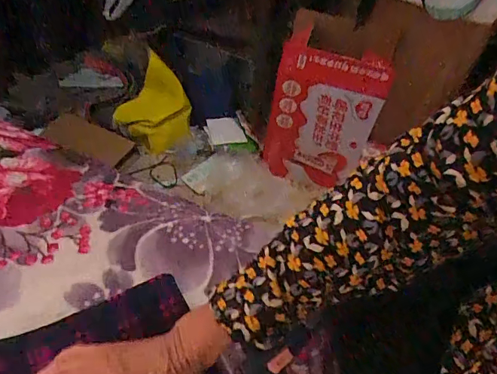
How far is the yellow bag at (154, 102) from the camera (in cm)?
110.1
